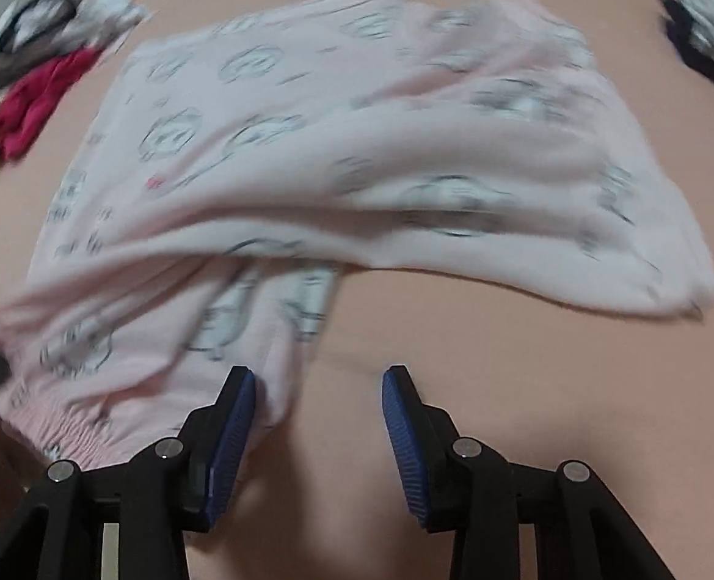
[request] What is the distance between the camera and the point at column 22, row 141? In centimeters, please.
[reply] 24.9cm
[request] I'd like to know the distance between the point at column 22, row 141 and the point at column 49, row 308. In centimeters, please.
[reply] 29.4cm
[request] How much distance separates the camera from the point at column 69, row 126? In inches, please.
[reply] 9.6in
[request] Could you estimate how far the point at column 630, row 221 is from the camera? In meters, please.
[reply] 0.125m
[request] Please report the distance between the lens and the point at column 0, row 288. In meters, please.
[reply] 0.178m
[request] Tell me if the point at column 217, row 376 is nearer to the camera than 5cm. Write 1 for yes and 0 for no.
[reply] 0
